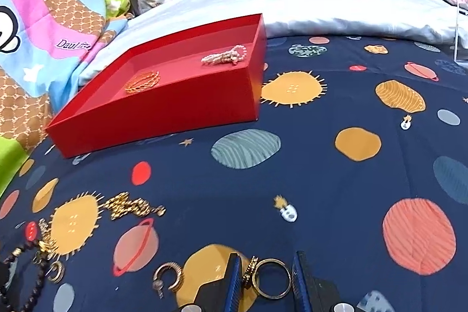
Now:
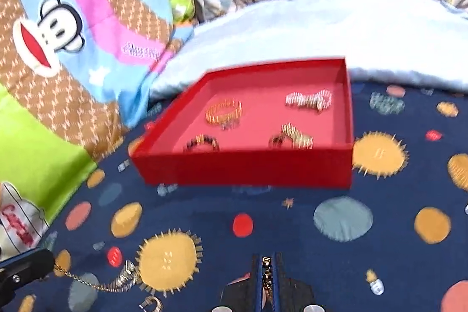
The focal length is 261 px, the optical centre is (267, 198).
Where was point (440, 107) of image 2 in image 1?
[368, 48]
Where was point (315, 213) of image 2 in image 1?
[214, 146]
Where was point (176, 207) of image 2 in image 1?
[85, 171]
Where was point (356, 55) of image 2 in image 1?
[276, 14]
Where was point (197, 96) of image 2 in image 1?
[118, 71]
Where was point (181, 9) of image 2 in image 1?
[116, 4]
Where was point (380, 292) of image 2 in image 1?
[293, 218]
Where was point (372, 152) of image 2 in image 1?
[286, 87]
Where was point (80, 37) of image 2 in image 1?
[16, 38]
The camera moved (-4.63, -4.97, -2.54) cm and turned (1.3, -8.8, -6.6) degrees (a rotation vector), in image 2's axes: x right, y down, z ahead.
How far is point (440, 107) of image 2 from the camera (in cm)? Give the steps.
In image 1: (368, 48)
Lens distortion: too large to triangulate
Depth by eye ≈ 30.7 cm
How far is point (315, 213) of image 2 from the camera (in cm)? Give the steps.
In image 1: (214, 146)
Lens distortion: small
With the camera's turn undone = (214, 146) rotated by (-1.3, 8.8, 6.6) degrees = (261, 150)
Parallax in y = 150 − 213 = -63 px
Pixels from centre = 150 − 198 = -48 px
Depth = (focal length × move down − pixels from centre × move ahead) ÷ parallax = (261 × (-4.97) − (-48) × (-2.54)) ÷ (-63) = (-1297.17 − 121.92) ÷ (-63) = -1419.09 ÷ (-63) = 22.5 cm
